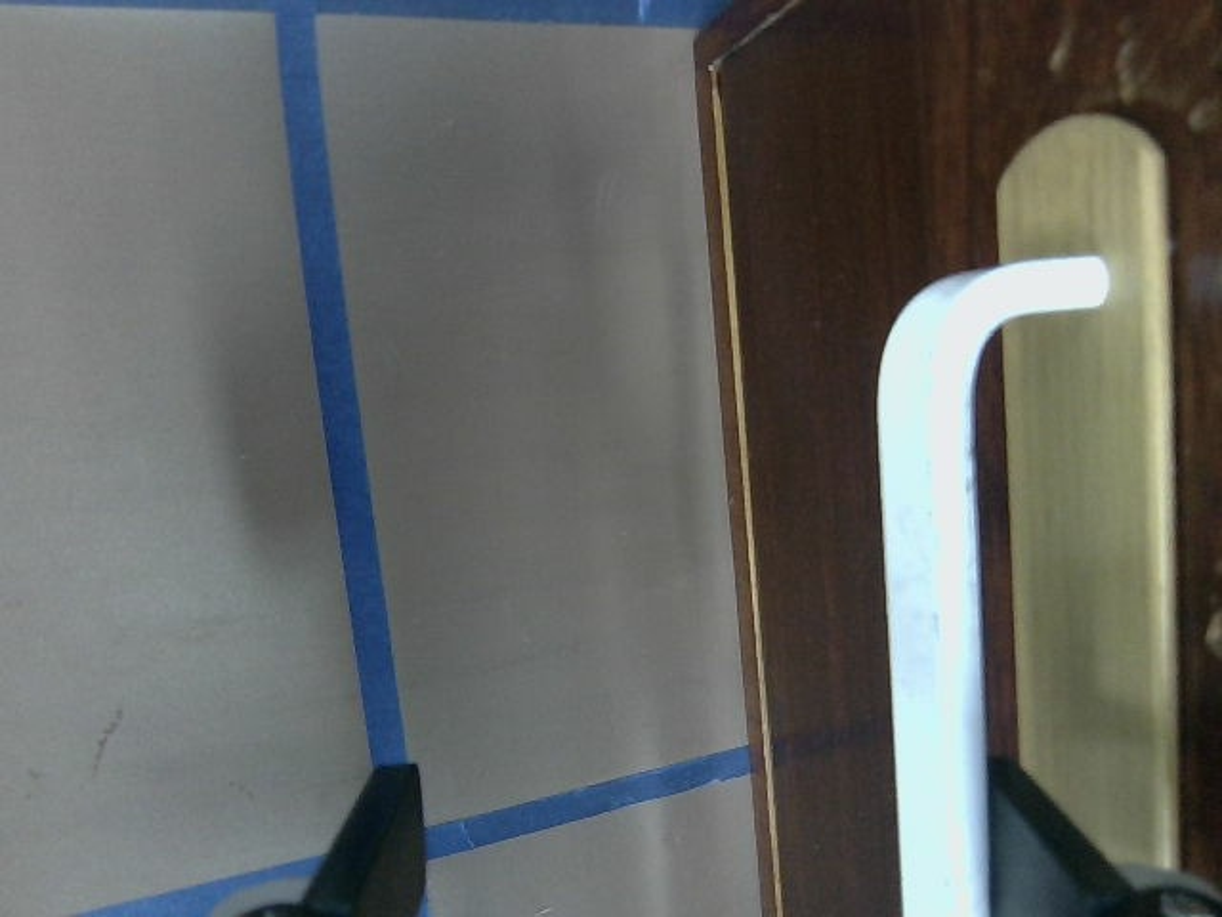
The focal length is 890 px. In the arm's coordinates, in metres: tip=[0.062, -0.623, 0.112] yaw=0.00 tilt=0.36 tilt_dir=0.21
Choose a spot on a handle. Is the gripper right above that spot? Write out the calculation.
Handle: pixel (927, 574)
Spot straight below the gripper: (529, 639)
Error right in the image: about 0.026 m
Error up in the image: about 0.040 m
Image right, in the arm's axes = (cos(yaw), sin(yaw)) = (cos(0.00), sin(0.00)) = (1.000, 0.000)
Image up, in the arm's axes = (-sin(yaw), cos(yaw)) = (0.000, 1.000)
Move = error right * image right + error up * image up = 0.026 * (1.000, 0.000) + 0.040 * (0.000, 1.000) = (0.026, 0.040) m
Goal = tip + move = (0.062, -0.623) + (0.026, 0.040) = (0.088, -0.583) m
Distance to move = sqrt(0.026^2 + 0.040^2) = 0.048 m
Lined up (within 0.02 m)? 0.048 >= 0.02, so no
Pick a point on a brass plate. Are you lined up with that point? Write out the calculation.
Brass plate: pixel (1087, 476)
Spot straight below the gripper: (529, 639)
Error right in the image: about 0.059 m
Error up in the image: about 0.054 m
Image right, in the arm's axes = (cos(yaw), sin(yaw)) = (cos(0.00), sin(0.00)) = (1.000, 0.000)
Image up, in the arm's axes = (-sin(yaw), cos(yaw)) = (0.000, 1.000)
Move = error right * image right + error up * image up = 0.059 * (1.000, 0.000) + 0.054 * (0.000, 1.000) = (0.059, 0.054) m
Goal = tip + move = (0.062, -0.623) + (0.059, 0.054) = (0.121, -0.569) m
Distance to move = sqrt(0.059^2 + 0.054^2) = 0.080 m
Lined up (within 0.02 m)? 0.080 >= 0.02, so no
